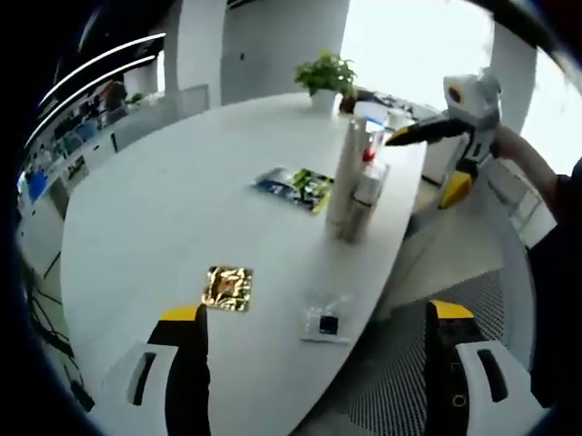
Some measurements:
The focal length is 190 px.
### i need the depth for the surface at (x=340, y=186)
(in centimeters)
about 23.6 centimeters

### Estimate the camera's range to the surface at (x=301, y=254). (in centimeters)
about 27.4 centimeters

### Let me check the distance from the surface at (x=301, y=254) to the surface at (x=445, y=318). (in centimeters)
about 21.8 centimeters

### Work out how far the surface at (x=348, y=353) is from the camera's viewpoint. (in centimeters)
about 18.2 centimeters

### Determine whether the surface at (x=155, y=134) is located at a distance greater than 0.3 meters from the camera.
yes

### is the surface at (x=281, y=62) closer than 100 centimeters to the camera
no

